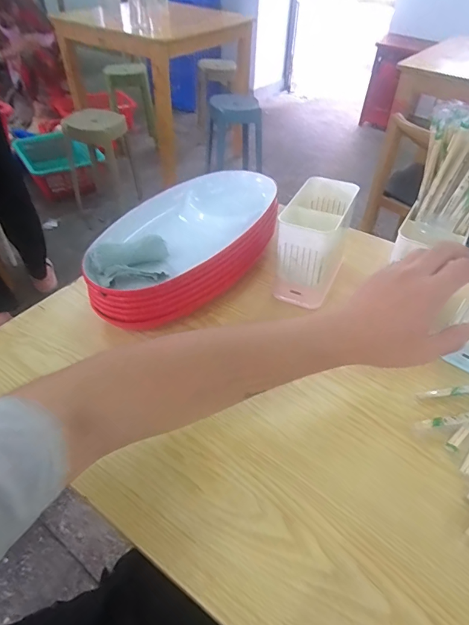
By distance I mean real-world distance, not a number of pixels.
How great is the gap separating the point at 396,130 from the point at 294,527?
4.975 ft

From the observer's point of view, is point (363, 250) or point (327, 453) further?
point (363, 250)

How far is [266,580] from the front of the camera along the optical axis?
330 mm

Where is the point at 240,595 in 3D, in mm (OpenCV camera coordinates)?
(5, 231, 325)

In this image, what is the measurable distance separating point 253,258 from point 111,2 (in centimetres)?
202.4

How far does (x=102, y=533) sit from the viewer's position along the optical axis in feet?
3.27

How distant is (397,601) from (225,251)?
406 mm

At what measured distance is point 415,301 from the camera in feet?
1.17

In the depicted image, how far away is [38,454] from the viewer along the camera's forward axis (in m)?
0.26

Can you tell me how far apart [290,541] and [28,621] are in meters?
0.38

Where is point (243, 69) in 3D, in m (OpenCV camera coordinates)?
(0.052, -1.437, 2.402)

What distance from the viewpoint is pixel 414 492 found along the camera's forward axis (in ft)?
1.27

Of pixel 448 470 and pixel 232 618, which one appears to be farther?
pixel 448 470

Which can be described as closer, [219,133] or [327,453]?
[327,453]

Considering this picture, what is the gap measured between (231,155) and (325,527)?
7.811 feet

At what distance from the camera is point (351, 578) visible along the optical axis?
334 millimetres

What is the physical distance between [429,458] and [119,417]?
312 mm

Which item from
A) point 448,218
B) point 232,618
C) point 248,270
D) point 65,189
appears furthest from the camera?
point 65,189

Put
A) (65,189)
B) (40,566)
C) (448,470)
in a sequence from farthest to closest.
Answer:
(65,189), (40,566), (448,470)

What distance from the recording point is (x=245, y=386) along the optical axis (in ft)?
1.18

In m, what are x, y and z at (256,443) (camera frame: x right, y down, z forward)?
(0.023, 0.138, 0.421)

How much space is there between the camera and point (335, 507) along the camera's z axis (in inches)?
14.88

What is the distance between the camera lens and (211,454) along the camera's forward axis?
40.6 cm
